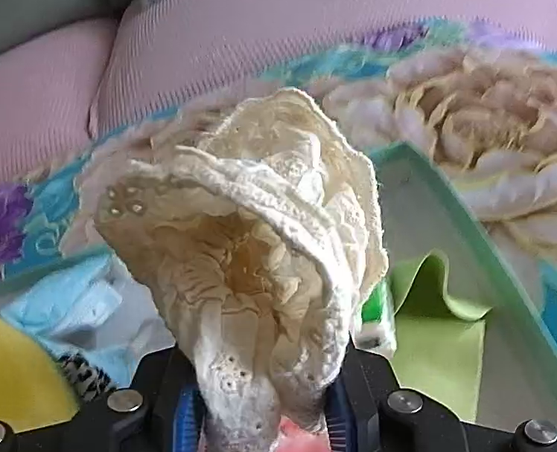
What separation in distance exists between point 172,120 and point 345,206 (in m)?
0.321

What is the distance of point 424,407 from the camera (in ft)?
0.259

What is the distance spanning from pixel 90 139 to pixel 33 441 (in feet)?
1.579

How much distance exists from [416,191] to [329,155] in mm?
157

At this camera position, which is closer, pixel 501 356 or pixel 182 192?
pixel 182 192

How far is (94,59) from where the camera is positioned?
26.64 inches

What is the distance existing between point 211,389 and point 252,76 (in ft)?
1.177

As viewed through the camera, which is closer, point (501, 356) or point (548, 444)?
point (548, 444)

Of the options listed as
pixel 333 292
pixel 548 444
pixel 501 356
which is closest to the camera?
pixel 548 444

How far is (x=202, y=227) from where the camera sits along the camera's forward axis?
0.317 feet

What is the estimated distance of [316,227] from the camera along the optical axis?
0.090 metres

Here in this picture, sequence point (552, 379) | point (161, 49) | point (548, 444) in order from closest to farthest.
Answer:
point (548, 444) < point (552, 379) < point (161, 49)

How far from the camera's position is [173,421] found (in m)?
0.077

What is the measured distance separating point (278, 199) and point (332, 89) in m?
0.286

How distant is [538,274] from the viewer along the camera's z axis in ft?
0.635

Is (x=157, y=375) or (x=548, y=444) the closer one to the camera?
(x=548, y=444)

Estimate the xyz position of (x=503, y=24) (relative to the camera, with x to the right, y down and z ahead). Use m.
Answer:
(0.264, -0.227, 0.446)

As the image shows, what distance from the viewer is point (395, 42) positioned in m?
0.381

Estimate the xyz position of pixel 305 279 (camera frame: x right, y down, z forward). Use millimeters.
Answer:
(6, 11, 93)

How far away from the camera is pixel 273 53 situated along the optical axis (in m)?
0.441

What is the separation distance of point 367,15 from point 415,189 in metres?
0.285

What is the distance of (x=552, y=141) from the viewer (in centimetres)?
24.0

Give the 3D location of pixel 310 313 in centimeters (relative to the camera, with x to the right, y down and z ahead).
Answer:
(0.7, 1.8, 9.3)
